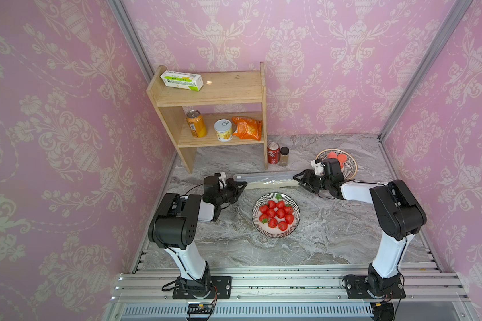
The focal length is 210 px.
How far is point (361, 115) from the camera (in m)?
1.15
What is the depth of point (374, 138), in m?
1.25
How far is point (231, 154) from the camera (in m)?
1.16
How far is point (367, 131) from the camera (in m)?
1.25
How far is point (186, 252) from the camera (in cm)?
54.2
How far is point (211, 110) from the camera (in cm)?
113.1
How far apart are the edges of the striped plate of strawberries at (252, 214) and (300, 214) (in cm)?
20.6
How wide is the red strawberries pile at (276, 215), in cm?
13.9
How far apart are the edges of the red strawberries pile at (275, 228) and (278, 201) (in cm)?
11.5
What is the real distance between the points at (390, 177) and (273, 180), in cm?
59.5
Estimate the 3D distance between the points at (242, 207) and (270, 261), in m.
0.25
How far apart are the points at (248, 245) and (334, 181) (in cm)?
42.8
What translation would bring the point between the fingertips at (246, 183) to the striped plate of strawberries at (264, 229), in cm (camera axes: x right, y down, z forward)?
8.6, 18.0, -8.9
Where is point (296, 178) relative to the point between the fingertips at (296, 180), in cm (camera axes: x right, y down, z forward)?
-0.5, -1.2, -3.8
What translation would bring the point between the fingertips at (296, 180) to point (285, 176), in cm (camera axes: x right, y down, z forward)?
-4.8, -1.3, 2.4
